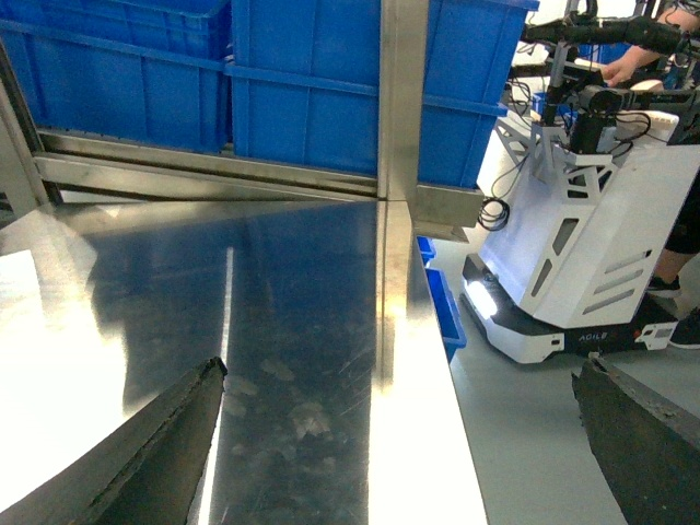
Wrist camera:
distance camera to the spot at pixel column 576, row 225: 1.370 m
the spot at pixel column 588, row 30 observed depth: 1.168 m
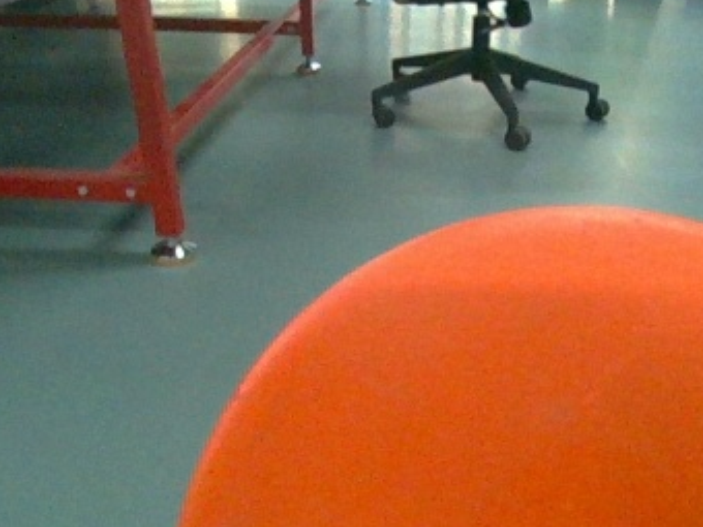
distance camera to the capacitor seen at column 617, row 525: 0.068 m
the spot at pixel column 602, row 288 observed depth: 0.082 m
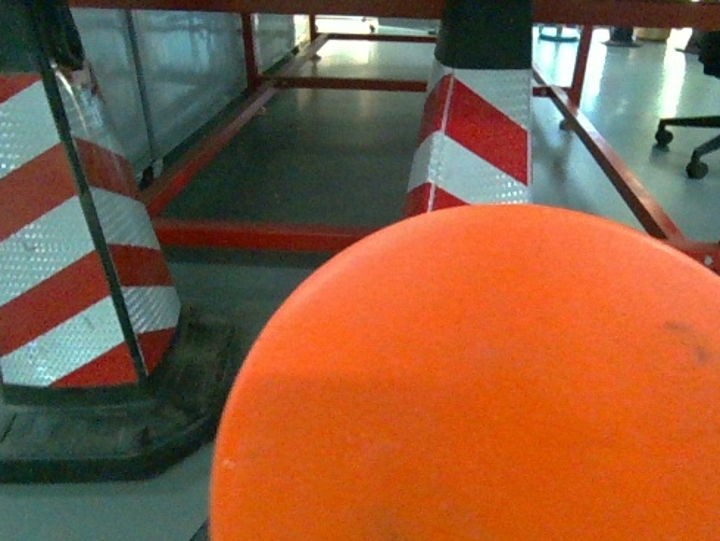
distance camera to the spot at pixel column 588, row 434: 0.067 m
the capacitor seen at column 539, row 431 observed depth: 0.067 m
